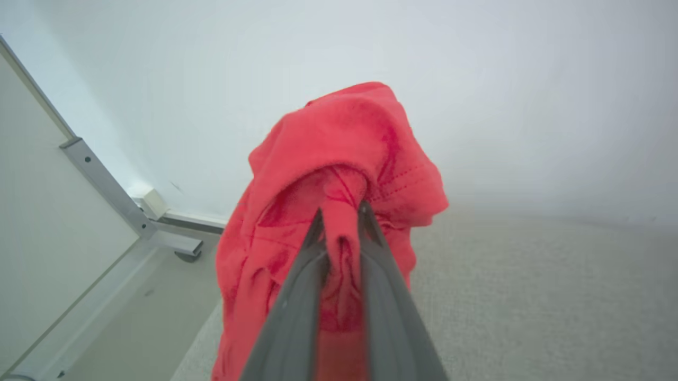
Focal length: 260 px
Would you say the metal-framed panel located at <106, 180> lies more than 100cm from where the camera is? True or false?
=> False.
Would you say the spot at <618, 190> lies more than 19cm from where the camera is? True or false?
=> True.
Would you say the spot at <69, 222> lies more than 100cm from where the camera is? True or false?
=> False.
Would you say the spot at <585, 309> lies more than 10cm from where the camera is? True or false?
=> True.
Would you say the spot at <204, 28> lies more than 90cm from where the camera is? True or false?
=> False.
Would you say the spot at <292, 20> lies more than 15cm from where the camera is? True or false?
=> True.
